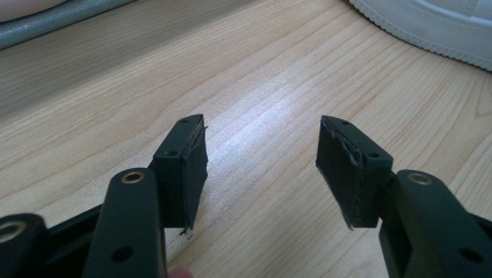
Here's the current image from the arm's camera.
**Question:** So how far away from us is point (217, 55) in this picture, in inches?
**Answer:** About 6.4 in.

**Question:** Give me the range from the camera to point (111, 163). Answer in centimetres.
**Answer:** Close to 12.3 cm.

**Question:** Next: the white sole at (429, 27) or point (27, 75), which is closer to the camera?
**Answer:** Point (27, 75) is the nearer one.

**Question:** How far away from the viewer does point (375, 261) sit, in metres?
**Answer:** It's roughly 0.123 m from the lens.

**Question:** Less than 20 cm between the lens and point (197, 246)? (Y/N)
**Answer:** Y

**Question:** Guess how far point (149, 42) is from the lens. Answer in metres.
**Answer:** Somewhere near 0.157 m.

